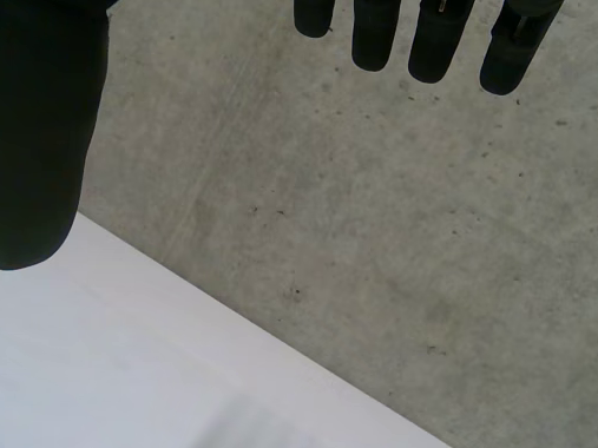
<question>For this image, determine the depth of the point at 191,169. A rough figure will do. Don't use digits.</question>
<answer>Seventy centimetres</answer>
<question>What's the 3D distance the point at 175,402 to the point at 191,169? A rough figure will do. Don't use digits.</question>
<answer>Thirty-seven centimetres</answer>
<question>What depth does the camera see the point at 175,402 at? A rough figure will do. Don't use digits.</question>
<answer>Forty-four centimetres</answer>
